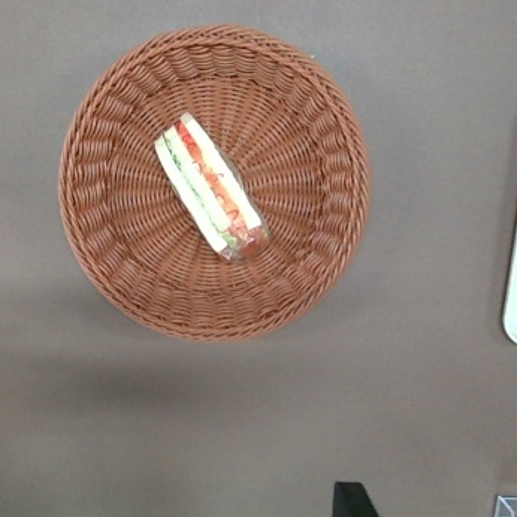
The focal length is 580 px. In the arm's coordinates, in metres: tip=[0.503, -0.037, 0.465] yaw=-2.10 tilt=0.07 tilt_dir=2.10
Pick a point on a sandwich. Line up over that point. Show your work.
Sandwich: at (211, 189)
Spot straight below the gripper: (210, 257)
Gap right in the image: about 0.004 m
Gap up in the image: about 0.073 m
Image right, in the arm's axes = (cos(yaw), sin(yaw)) = (cos(-2.10), sin(-2.10)) = (-0.505, -0.863)
Image up, in the arm's axes = (-sin(yaw), cos(yaw)) = (0.863, -0.505)
Move = gap right * image right + gap up * image up = 0.004 * (-0.505, -0.863) + 0.073 * (0.863, -0.505) = (0.061, -0.040) m
Goal = tip + move = (0.503, -0.037) + (0.061, -0.040) = (0.564, -0.077) m
Length of the move = sqrt(0.061^2 + (-0.040)^2) = 0.073 m
Lined up before moving (within 0.02 m)? 0.073 >= 0.02, so no
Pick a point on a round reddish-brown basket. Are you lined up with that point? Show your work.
Round reddish-brown basket: at (102, 245)
Spot straight below the gripper: (210, 257)
Gap right in the image: about -0.108 m
Gap up in the image: about 0.017 m
Image right, in the arm's axes = (cos(yaw), sin(yaw)) = (cos(-2.10), sin(-2.10)) = (-0.505, -0.863)
Image up, in the arm's axes = (-sin(yaw), cos(yaw)) = (0.863, -0.505)
Move = gap right * image right + gap up * image up = -0.108 * (-0.505, -0.863) + 0.017 * (0.863, -0.505) = (0.069, 0.085) m
Goal = tip + move = (0.503, -0.037) + (0.069, 0.085) = (0.572, 0.048) m
Length of the move = sqrt(0.069^2 + 0.085^2) = 0.109 m
Lined up (within 0.02 m)? 0.109 >= 0.02, so no
